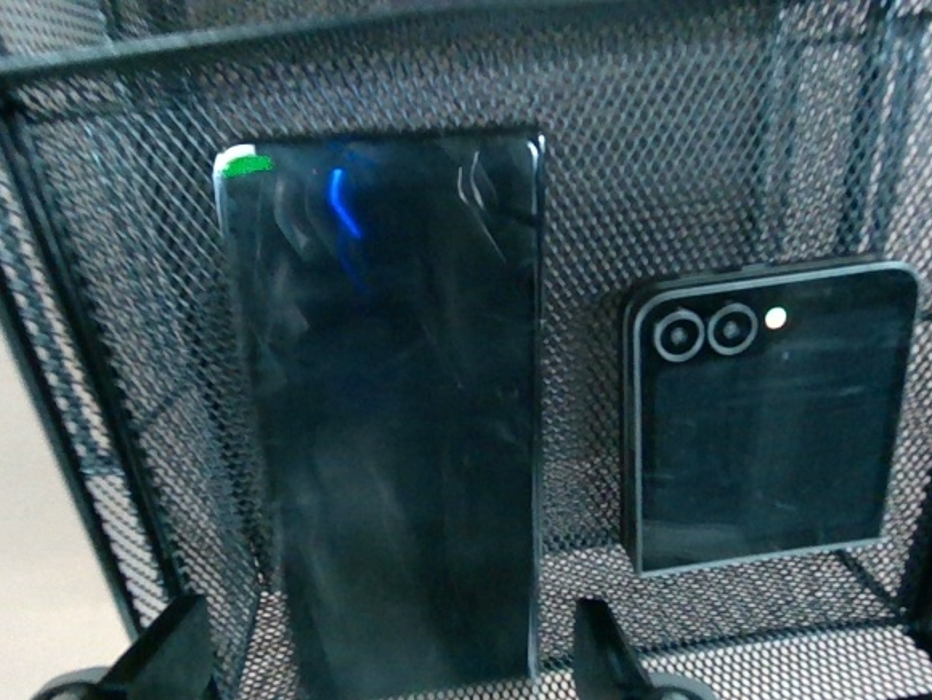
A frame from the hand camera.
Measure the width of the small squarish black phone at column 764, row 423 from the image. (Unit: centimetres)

7.4 cm

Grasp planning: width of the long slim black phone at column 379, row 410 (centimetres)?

7.6 cm

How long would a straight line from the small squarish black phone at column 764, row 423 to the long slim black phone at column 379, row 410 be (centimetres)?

10.1 cm

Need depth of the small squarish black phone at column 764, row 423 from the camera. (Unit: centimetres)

16.1 cm

